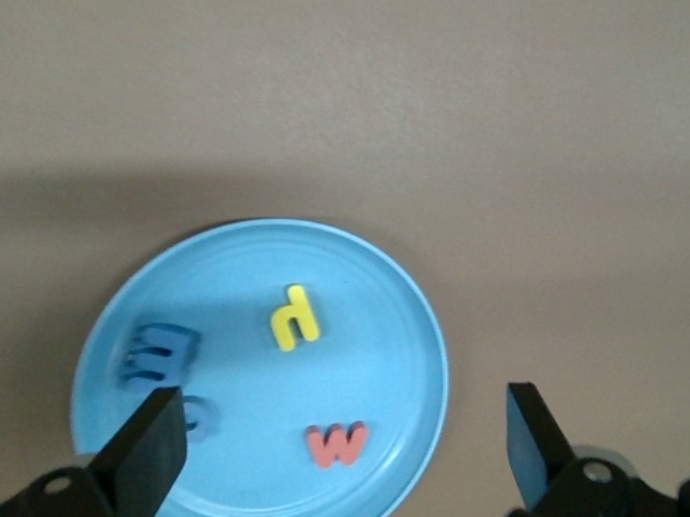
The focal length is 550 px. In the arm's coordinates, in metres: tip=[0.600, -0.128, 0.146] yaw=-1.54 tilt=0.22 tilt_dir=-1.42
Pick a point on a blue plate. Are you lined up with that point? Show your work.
Blue plate: at (205, 318)
Going straight down, the gripper lands at: (302, 276)
Offset right in the image ≈ -0.054 m
Offset up in the image ≈ -0.020 m
Image right, in the arm's axes = (cos(yaw), sin(yaw)) = (cos(-1.54), sin(-1.54)) = (0.031, -1.000)
Image up, in the arm's axes = (-sin(yaw), cos(yaw)) = (1.000, 0.031)
Move = offset right × image right + offset up × image up = -0.054 × (0.031, -1.000) + (-0.020) × (1.000, 0.031) = (-0.022, 0.053) m
Target = tip + move = (0.600, -0.128) + (-0.022, 0.053) = (0.578, -0.075) m
Length of the move = √((-0.022)² + 0.053²) = 0.057 m
Lined up (within 0.02 m)? 0.057 ≥ 0.02, so no
